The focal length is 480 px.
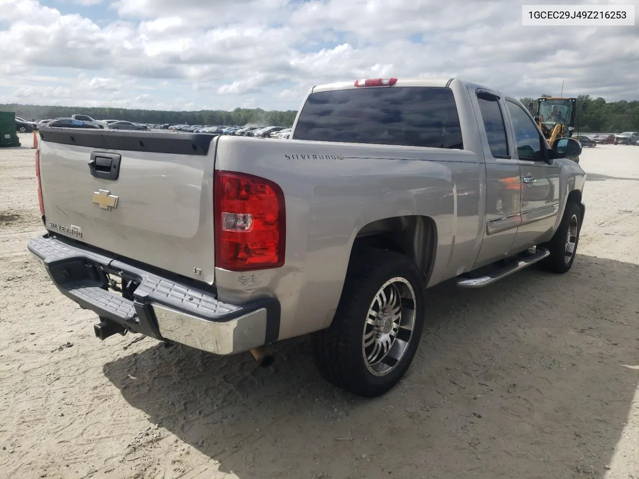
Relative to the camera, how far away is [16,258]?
5.64 m

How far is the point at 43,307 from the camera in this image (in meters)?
4.30

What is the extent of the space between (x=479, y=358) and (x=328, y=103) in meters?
2.61

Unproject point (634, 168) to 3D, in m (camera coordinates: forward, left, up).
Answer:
(24.75, -16.25, 3.67)

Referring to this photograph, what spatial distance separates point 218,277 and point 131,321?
60 centimetres

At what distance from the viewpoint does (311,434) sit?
2.72 metres

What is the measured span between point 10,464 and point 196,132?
1.92 m

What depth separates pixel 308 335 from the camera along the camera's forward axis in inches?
152

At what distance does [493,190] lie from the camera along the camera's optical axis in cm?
381

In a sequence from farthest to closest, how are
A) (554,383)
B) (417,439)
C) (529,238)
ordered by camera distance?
(529,238), (554,383), (417,439)

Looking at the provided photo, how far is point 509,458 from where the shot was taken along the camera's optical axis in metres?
2.55

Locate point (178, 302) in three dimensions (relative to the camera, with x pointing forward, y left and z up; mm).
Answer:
(2279, 670, -300)

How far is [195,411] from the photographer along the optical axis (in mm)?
2877

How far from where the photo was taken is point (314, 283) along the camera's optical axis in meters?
2.46

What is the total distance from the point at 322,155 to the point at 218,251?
0.72m

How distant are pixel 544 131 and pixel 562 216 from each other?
1411 cm

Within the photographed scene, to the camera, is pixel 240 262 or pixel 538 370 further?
pixel 538 370

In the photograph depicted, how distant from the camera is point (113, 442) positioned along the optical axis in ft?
8.51

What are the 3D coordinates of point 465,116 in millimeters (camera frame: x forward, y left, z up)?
(3785, -1149, 972)

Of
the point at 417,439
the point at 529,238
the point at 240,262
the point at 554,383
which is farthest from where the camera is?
the point at 529,238

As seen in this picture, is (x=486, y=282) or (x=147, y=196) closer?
(x=147, y=196)

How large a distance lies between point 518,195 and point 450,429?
2322 millimetres

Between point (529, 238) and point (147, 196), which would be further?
point (529, 238)
